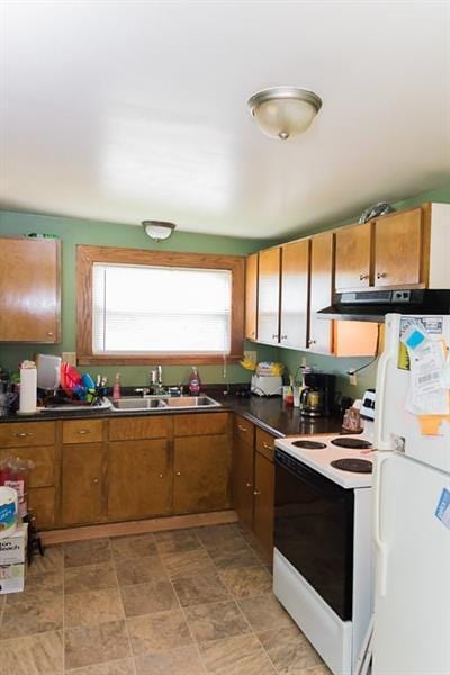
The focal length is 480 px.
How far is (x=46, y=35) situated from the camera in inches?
53.8

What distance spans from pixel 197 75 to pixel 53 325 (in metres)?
2.43

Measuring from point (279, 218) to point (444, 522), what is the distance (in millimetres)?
2556

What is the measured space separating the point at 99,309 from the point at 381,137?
266 cm

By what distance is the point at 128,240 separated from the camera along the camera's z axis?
4.02 m

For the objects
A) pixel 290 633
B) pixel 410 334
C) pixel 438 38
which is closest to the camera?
pixel 438 38

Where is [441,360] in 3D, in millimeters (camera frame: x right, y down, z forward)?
(654, 70, 1451)

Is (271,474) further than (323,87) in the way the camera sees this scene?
Yes

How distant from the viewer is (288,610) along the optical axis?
252 centimetres

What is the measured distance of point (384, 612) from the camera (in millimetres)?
1728

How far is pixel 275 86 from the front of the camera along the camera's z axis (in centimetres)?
161

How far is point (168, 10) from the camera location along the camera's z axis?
1241 mm

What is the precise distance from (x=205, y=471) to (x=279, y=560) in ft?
3.71

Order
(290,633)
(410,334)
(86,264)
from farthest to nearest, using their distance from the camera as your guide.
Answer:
(86,264) → (290,633) → (410,334)

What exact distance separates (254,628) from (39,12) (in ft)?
8.84

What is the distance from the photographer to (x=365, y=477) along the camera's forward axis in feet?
6.73

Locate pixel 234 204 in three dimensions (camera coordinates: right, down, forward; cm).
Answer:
(6, -88, 316)

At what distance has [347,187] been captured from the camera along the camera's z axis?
8.94 feet

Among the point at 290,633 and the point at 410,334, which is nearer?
the point at 410,334

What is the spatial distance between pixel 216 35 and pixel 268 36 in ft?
0.48

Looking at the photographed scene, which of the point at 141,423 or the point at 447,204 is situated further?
the point at 141,423

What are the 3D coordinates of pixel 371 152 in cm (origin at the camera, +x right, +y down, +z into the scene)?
(67, -84, 219)

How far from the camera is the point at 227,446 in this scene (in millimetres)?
3680
